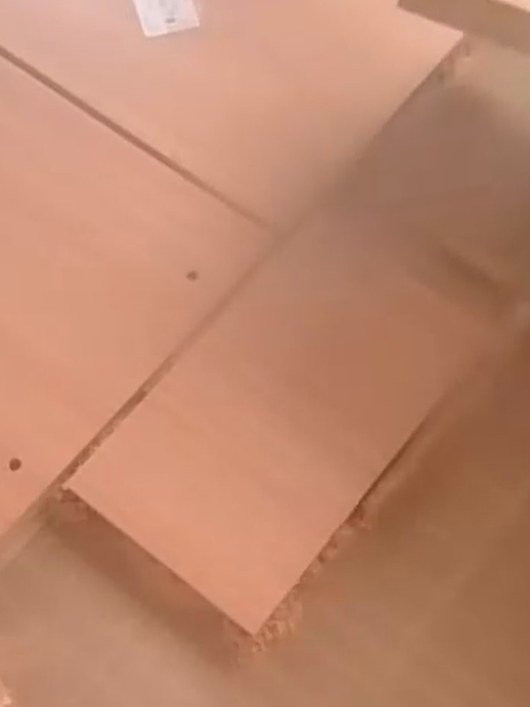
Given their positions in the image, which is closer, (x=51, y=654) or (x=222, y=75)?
(x=51, y=654)

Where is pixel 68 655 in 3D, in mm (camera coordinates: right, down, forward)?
(-108, 165, 423)

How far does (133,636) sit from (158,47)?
1.366 ft

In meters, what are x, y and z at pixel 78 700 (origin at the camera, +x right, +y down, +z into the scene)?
(-0.100, 0.186, 0.413)

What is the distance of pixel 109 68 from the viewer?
0.607m

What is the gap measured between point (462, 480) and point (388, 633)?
0.328 ft

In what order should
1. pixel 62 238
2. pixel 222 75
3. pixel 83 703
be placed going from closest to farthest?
pixel 83 703, pixel 62 238, pixel 222 75

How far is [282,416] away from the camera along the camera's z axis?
481 mm

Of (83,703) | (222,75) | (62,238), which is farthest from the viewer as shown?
(222,75)

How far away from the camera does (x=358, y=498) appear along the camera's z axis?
18.28 inches

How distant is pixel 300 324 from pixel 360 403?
0.061 m

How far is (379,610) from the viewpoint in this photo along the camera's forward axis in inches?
17.32

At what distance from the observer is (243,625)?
1.411ft

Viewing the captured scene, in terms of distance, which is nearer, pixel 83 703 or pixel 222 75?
pixel 83 703

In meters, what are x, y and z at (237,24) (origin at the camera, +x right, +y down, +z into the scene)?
(-0.020, -0.233, 0.629)

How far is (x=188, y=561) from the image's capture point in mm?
445

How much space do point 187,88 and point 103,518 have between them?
1.039 ft

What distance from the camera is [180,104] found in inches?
23.51

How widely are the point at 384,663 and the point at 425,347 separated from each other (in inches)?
7.42

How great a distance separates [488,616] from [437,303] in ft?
0.626

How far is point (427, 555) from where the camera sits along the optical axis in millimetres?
454

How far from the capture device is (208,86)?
0.607 meters
